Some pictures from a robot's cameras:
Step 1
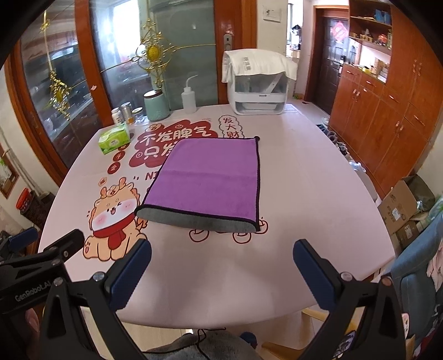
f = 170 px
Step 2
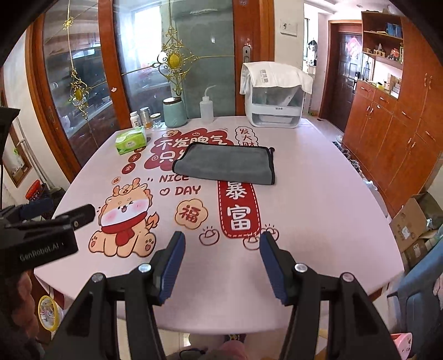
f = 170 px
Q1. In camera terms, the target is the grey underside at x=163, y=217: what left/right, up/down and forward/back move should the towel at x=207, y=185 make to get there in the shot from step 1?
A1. 3.7 inches to the left, 2.9 inches down, 2.8 inches back.

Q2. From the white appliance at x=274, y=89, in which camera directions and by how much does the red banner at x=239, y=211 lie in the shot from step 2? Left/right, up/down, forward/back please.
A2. 7.2 inches to the left, 19.1 inches down, 7.9 inches back.

